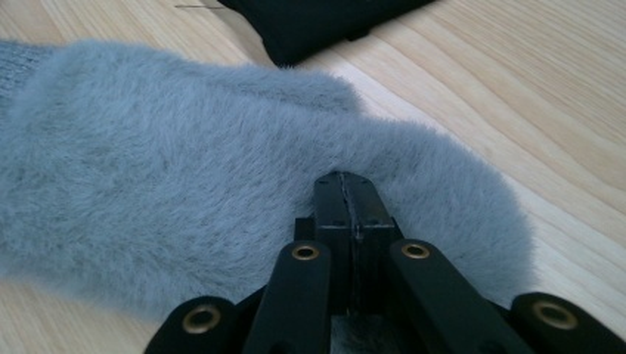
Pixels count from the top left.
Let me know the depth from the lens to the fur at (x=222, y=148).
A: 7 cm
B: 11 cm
B
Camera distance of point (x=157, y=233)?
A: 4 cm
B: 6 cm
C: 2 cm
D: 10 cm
D
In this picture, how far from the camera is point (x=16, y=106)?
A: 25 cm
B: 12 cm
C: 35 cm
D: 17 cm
B
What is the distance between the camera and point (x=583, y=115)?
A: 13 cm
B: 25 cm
A
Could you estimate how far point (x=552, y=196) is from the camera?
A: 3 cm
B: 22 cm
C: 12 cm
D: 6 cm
C
